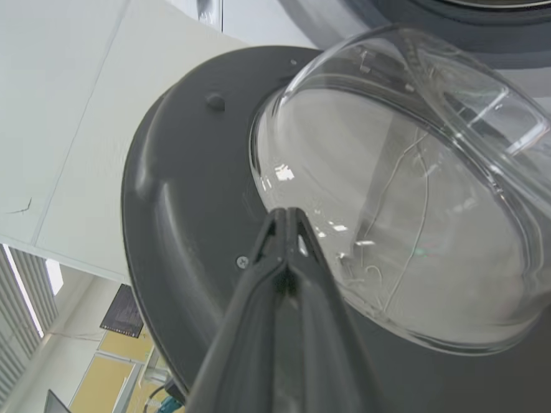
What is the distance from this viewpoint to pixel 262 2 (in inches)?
15.11

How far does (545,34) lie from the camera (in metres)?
0.335

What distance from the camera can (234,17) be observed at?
1.356 ft

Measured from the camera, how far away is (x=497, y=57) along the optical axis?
1.223 feet

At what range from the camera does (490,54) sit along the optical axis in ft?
1.246

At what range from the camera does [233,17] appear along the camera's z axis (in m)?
0.412
